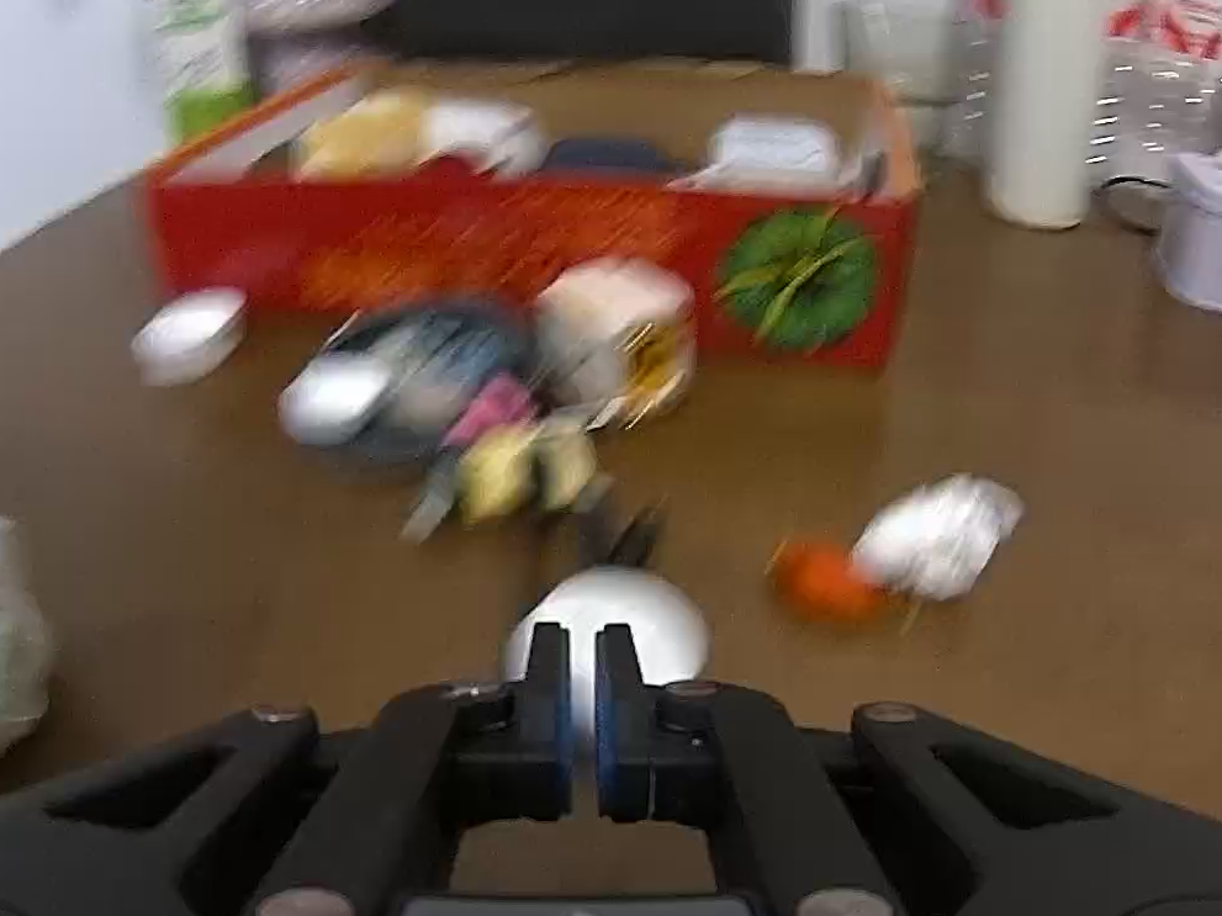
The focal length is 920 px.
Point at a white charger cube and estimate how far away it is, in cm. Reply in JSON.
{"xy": [622, 328], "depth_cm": 28.8}
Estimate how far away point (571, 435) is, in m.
0.272
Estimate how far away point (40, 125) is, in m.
0.837
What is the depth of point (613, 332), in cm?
29.0
